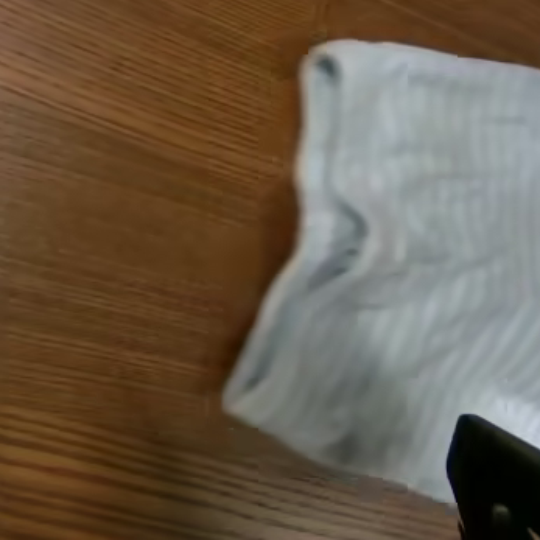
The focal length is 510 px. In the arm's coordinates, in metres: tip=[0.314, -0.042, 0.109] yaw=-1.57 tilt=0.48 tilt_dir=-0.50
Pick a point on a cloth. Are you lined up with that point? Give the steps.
Cloth: at (500, 182)
Spot straight below the gripper: (136, 328)
Error right in the picture: about 0.183 m
Error up in the picture: about 0.069 m
Picture right, in the arm's axes = (cos(yaw), sin(yaw)) = (cos(-1.57), sin(-1.57)) = (0.001, -1.000)
Picture up, in the arm's axes = (-sin(yaw), cos(yaw)) = (1.000, 0.001)
Move = error right * picture right + error up * picture up = 0.183 * (0.001, -1.000) + 0.069 * (1.000, 0.001) = (0.069, -0.183) m
Goal = tip + move = (0.314, -0.042) + (0.069, -0.183) = (0.383, -0.225) m
Length of the move = sqrt(0.069^2 + (-0.183)^2) = 0.196 m
Lined up (within 0.02 m)? 0.196 >= 0.02, so no
